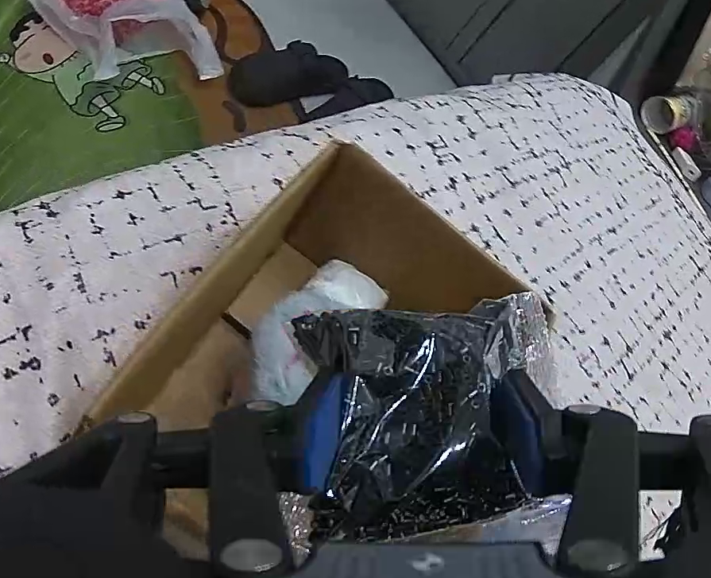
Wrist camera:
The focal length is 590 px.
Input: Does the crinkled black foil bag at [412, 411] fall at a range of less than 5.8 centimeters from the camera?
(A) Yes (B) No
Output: B
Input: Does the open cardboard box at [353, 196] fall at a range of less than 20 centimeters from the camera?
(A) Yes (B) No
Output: B
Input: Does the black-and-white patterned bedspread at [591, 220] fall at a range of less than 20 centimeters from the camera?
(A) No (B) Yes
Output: A
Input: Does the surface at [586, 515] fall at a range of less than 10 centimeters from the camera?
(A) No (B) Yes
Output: B
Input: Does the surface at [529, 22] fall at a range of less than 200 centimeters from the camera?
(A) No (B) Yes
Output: B
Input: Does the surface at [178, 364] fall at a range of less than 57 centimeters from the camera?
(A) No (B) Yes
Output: B
